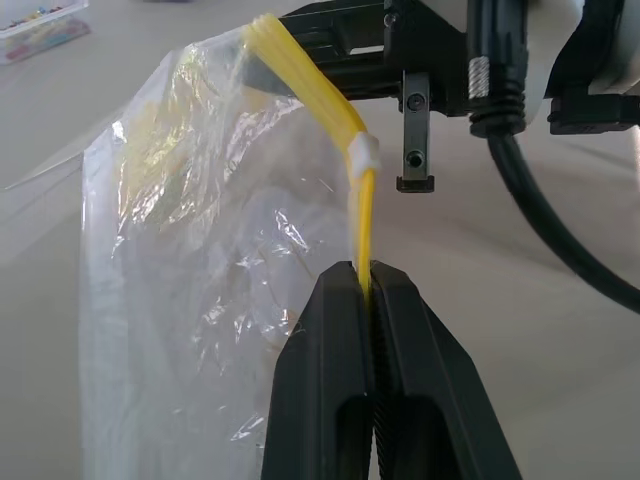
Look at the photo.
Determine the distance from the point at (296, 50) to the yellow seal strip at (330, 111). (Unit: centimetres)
2.0 centimetres
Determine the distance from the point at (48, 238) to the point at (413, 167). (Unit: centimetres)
18.7 centimetres
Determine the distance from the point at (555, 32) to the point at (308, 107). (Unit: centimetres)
6.7 centimetres
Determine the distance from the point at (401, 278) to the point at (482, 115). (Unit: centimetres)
4.4 centimetres
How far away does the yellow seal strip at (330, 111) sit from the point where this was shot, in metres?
0.104 metres
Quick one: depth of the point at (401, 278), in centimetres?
7.9 centimetres
